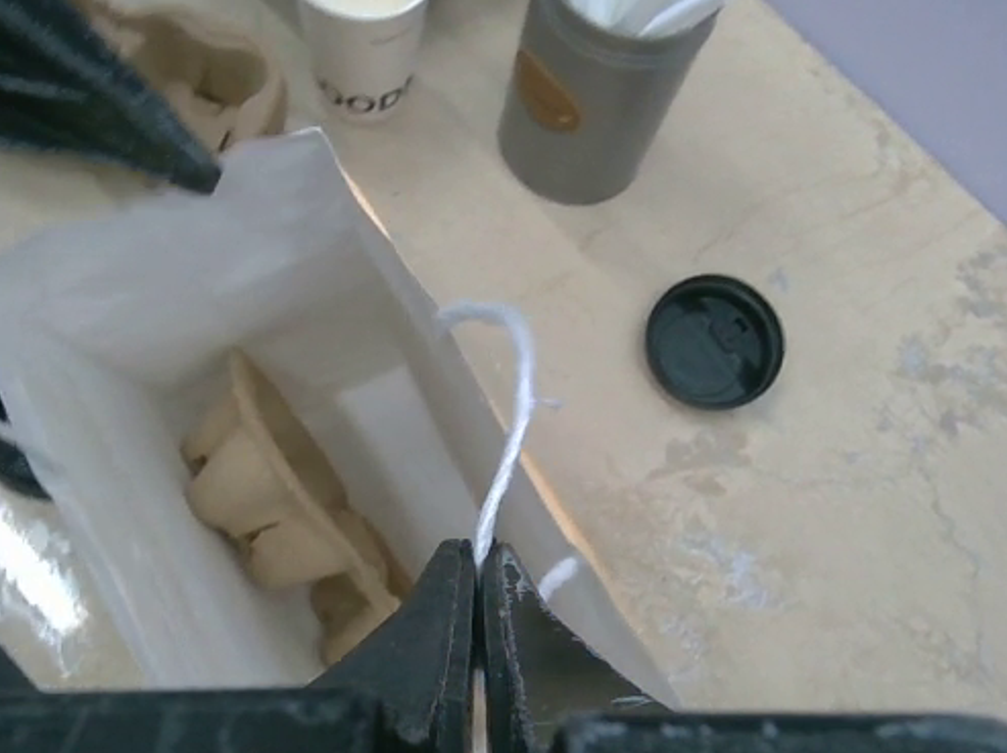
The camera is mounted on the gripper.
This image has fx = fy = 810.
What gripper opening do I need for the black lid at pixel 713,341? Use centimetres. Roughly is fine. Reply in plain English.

To grasp the black lid at pixel 713,341, the gripper must open about 9 centimetres.

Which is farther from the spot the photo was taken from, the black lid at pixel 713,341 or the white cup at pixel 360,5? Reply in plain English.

Of the pair the black lid at pixel 713,341 and the white cup at pixel 360,5, the one farther out is the black lid.

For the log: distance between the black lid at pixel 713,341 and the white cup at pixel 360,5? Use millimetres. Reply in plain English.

The Euclidean distance from the black lid at pixel 713,341 to the white cup at pixel 360,5 measures 302 millimetres.

